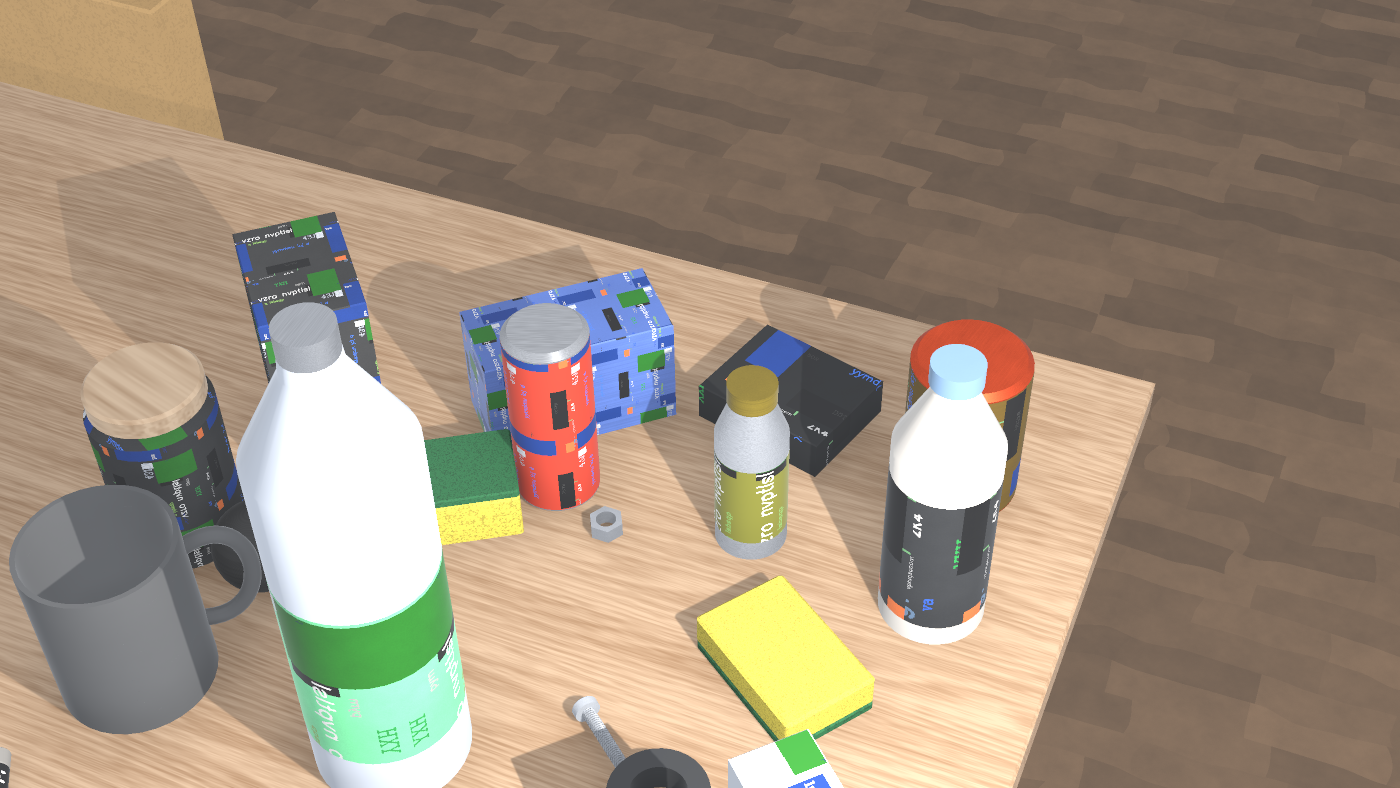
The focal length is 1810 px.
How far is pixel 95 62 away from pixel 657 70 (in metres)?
0.989

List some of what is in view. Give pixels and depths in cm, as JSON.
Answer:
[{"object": "bolt", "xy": [596, 725], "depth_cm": 100.8}, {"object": "nut", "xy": [606, 517], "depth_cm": 113.1}]

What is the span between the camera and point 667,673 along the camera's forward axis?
1.048m

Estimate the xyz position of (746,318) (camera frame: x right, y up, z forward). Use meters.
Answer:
(0.033, 0.053, 1.273)

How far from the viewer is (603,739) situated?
1.002 m

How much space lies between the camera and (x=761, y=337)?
47.82 inches

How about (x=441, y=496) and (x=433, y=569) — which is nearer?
(x=433, y=569)

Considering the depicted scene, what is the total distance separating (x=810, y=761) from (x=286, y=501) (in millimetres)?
264

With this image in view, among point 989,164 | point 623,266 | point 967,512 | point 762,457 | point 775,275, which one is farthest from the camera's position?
point 989,164

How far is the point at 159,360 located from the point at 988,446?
480 mm

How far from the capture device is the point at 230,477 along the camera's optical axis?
42.99 inches

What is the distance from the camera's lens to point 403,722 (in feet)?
3.080

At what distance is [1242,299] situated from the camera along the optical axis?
8.696ft

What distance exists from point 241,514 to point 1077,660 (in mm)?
1347

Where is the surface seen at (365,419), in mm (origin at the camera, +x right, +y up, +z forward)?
(-152, -12, 824)

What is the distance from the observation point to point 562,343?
1055mm

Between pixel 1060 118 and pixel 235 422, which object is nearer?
pixel 235 422

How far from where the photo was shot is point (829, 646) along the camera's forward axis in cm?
102.5
